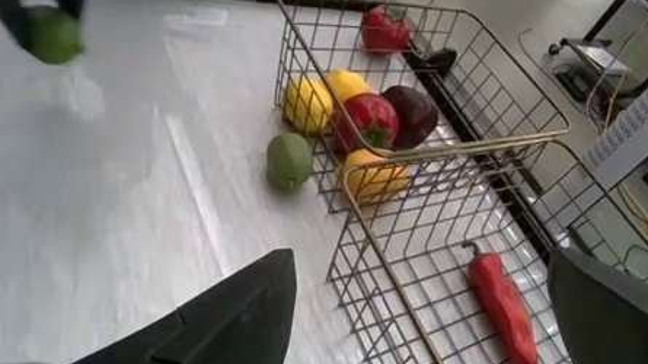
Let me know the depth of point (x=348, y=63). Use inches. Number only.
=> 26.5
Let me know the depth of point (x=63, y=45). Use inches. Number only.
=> 16.3
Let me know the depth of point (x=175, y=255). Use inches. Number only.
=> 16.1
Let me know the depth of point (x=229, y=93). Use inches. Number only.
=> 21.9
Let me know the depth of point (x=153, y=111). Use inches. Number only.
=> 19.8
